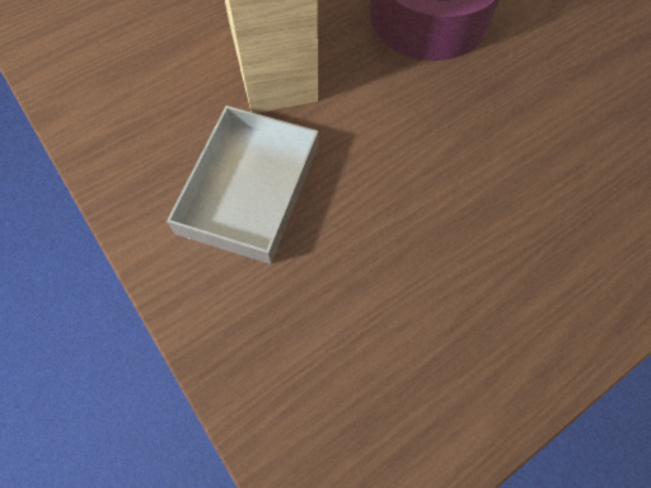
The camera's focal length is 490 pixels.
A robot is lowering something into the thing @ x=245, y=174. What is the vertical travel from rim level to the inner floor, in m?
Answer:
roughly 0.020 m
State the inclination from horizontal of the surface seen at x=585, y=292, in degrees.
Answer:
roughly 0°
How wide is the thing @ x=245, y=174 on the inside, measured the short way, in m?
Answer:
roughly 0.074 m
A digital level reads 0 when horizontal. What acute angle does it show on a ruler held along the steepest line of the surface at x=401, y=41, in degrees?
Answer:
roughly 90°
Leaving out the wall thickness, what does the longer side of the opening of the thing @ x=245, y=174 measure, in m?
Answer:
roughly 0.105 m
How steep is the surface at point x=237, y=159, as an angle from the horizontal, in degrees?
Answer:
roughly 0°
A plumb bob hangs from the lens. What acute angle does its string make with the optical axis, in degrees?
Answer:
roughly 24°
